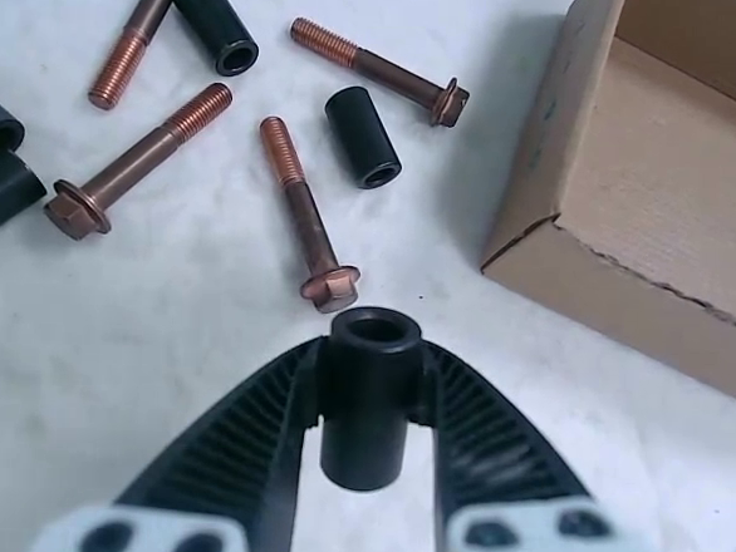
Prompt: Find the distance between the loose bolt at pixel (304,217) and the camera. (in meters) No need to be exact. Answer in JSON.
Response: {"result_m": 0.19}

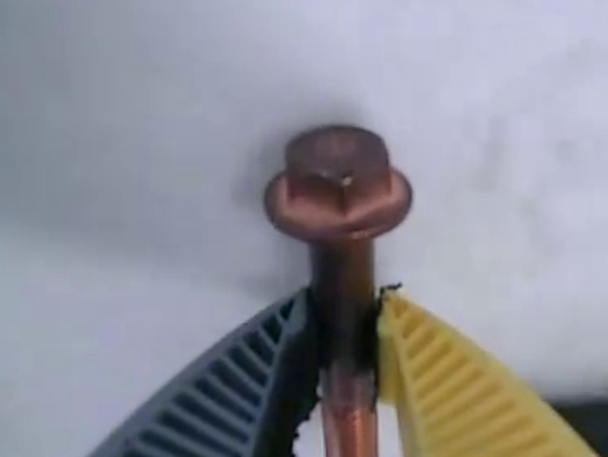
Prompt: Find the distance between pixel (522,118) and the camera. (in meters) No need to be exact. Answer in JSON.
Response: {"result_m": 0.11}

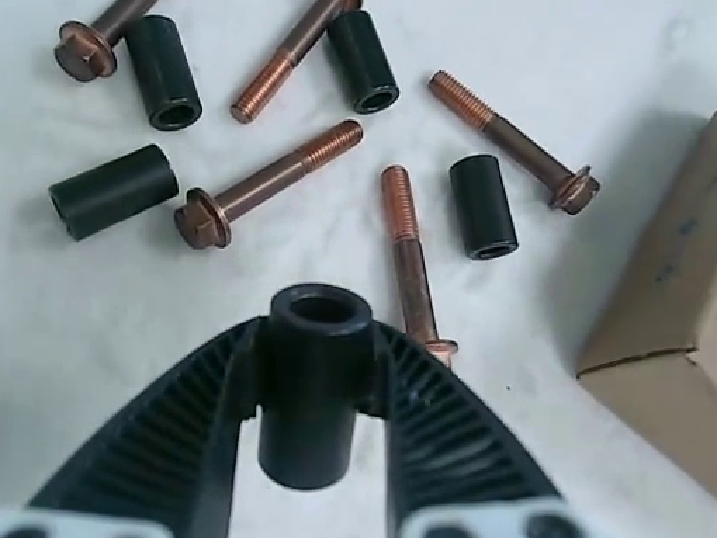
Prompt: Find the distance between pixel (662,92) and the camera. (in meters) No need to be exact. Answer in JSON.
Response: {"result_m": 0.29}

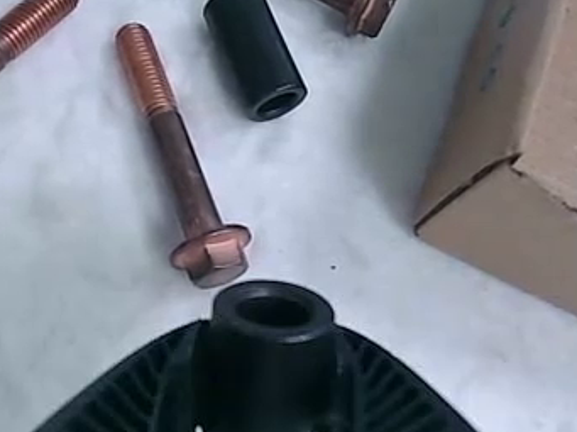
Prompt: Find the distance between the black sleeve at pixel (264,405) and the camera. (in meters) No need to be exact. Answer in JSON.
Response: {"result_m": 0.12}

